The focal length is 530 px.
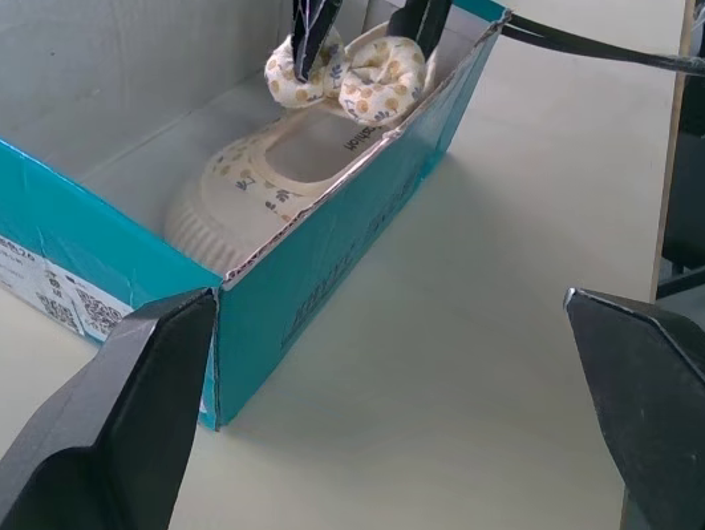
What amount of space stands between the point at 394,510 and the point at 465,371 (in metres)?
0.066

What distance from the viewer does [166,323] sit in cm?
7.7

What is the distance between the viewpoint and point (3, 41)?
0.177 m

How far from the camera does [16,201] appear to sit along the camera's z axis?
0.462 ft

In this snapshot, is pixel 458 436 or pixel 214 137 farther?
pixel 214 137

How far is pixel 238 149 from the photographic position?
0.230 meters

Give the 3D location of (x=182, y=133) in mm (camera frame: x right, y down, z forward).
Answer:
(-88, -68, 272)

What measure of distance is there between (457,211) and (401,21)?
3.97 inches

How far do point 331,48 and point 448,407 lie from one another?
0.149 metres

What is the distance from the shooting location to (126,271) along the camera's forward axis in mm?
134

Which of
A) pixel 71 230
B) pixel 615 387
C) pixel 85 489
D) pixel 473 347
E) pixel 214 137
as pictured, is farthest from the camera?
pixel 214 137

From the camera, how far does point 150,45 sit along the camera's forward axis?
235 millimetres

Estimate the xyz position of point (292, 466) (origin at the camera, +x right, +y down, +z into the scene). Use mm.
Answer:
(-20, 69, 176)

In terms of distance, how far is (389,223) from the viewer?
0.261 meters

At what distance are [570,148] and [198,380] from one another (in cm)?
31.4

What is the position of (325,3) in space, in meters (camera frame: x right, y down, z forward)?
(-0.010, -0.098, 0.196)

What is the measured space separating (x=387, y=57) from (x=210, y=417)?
0.151 metres

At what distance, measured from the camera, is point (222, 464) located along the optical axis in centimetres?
17.2

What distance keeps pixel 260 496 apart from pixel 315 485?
1.8 cm

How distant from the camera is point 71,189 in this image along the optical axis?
0.406ft

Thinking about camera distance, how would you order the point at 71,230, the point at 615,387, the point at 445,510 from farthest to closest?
the point at 445,510 → the point at 71,230 → the point at 615,387

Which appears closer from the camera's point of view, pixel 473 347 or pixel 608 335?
pixel 608 335

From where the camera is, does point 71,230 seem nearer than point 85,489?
No
